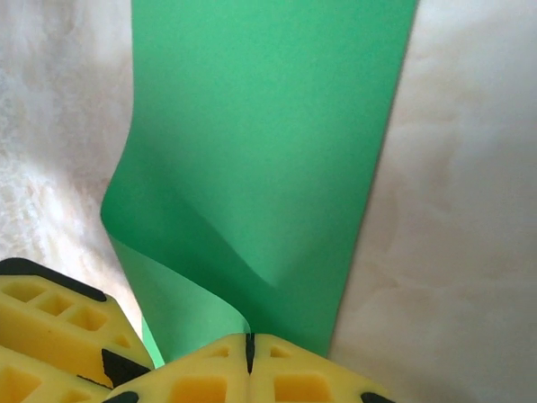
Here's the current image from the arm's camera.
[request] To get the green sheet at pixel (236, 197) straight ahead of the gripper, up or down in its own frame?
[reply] up
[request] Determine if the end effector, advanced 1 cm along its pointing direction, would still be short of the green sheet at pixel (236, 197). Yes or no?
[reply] yes
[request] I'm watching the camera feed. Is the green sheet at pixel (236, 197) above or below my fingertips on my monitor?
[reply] above
